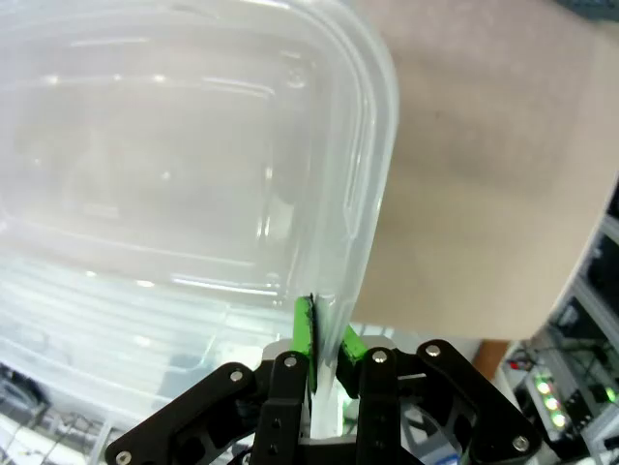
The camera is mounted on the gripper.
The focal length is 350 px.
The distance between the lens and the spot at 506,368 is 1.51 metres.
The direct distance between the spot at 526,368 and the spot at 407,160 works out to 1.85 metres.
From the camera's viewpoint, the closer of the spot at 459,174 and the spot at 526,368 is the spot at 459,174.
